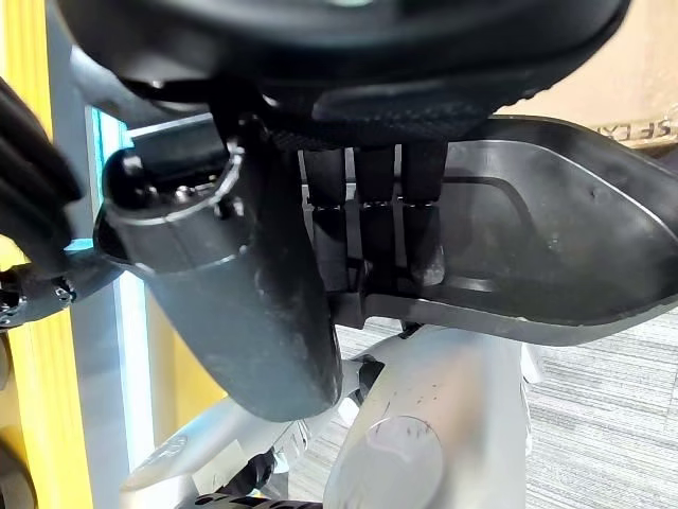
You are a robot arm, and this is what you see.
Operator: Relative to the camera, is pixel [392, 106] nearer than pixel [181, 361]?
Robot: Yes.
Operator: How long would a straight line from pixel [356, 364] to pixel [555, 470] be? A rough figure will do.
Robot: roughly 47 cm
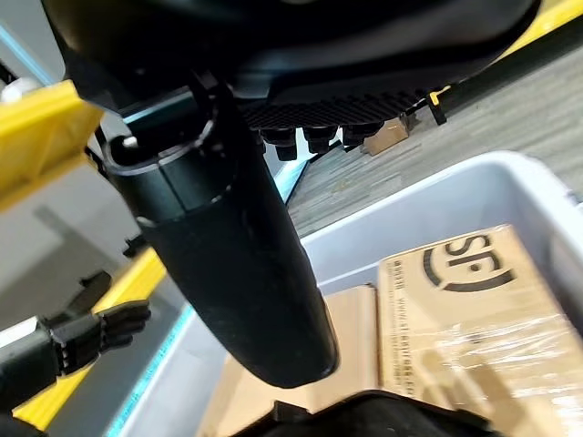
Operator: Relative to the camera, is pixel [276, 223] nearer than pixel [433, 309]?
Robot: Yes.
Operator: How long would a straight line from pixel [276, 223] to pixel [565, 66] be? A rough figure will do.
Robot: roughly 158 cm
